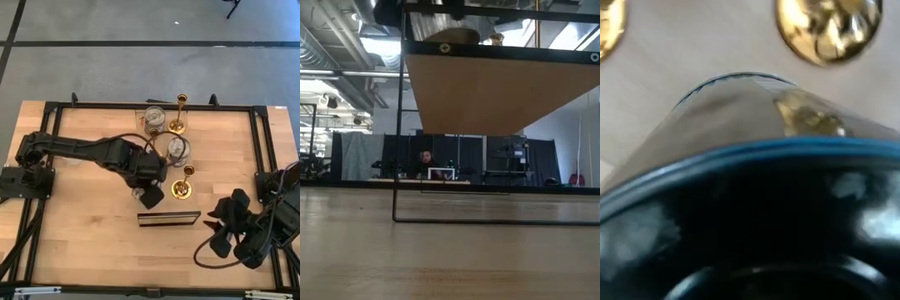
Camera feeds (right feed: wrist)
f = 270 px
The camera is separated from the spot at (789, 21) by 16.5 cm.
From the spot at (789, 21) to the spot at (872, 47) it is 5.9 cm.
Comparing how far the spot at (872, 115) and the spot at (683, 27) are from the camera, the nearer is the spot at (683, 27).
Measured from the camera, the farther of the spot at (872, 47) and the spot at (637, 52) is the spot at (872, 47).
A string stretched from the spot at (645, 74) to the spot at (622, 147) would measure 4.3 cm.
